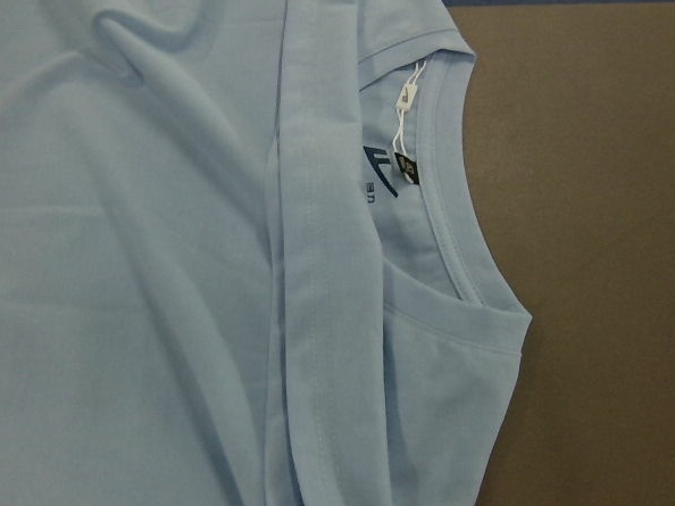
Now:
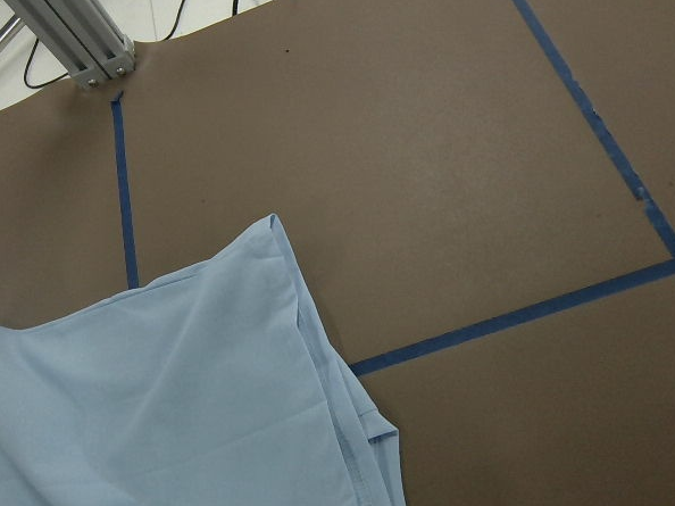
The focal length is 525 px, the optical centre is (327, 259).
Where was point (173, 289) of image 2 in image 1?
out of view
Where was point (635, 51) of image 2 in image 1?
out of view
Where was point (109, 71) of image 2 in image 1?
out of view
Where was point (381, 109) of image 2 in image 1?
out of view
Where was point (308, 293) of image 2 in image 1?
out of view
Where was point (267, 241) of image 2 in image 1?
out of view
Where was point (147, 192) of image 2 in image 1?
out of view
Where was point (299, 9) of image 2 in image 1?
out of view
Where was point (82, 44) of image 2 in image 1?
out of view
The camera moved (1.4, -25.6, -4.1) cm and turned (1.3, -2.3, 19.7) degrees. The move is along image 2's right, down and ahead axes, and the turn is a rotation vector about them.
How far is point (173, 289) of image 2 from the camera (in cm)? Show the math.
In image 1: out of view, so can't triangulate
Depth ≈ 43.8 cm
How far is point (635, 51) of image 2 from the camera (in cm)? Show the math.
In image 1: out of view, so can't triangulate
Depth ≈ 42.5 cm
